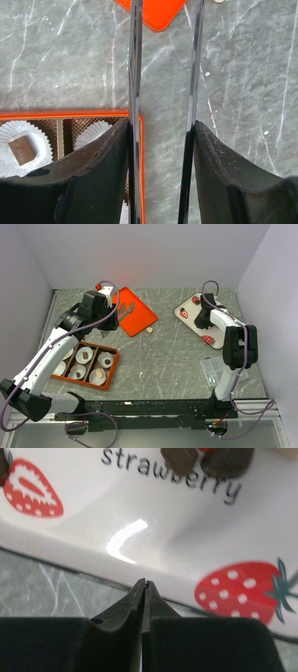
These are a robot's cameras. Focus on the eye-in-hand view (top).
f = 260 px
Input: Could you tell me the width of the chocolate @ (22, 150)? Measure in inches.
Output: 1.0 inches
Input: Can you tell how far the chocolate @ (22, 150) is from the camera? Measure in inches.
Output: 13.9 inches
